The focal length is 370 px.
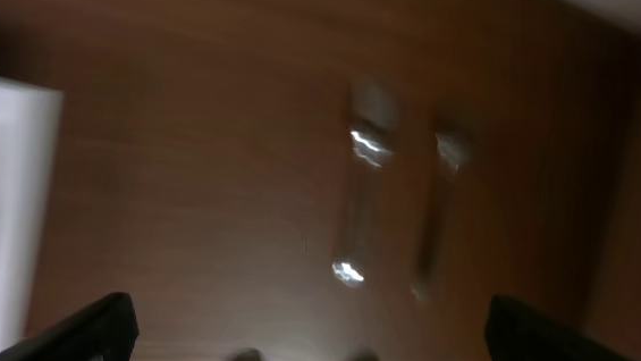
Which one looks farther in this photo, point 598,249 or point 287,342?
point 598,249

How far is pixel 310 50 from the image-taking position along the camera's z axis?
1.028 ft

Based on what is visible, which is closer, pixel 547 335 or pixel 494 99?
pixel 547 335

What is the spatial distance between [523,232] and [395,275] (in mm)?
172

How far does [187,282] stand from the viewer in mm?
301

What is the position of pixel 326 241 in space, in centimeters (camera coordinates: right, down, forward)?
(0.5, 5.6, 34.1)

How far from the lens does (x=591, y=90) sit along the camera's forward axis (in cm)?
44.2

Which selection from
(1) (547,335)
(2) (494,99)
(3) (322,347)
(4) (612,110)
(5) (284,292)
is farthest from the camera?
(4) (612,110)

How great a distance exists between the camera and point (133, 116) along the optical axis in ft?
0.89

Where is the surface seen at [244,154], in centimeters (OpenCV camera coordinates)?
(-6.3, -2.1, 30.5)

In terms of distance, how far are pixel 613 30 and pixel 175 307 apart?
1.853ft

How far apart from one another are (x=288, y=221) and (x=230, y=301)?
0.09 m

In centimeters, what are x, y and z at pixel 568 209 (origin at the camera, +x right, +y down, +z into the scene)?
(30.0, 3.5, 45.4)

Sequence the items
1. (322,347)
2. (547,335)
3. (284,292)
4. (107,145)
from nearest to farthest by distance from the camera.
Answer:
(547,335) < (107,145) < (284,292) < (322,347)

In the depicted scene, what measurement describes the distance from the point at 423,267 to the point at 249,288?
18.1cm

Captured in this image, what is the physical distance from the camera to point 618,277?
46.6 centimetres

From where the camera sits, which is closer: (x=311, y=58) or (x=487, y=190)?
(x=311, y=58)

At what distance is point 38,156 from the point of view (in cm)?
25.2

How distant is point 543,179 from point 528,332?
41.5 cm

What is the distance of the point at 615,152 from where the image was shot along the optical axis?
1.547ft

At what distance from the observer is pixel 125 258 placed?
28.2 centimetres

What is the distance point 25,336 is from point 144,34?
0.24 metres

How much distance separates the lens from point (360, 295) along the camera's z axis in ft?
1.19
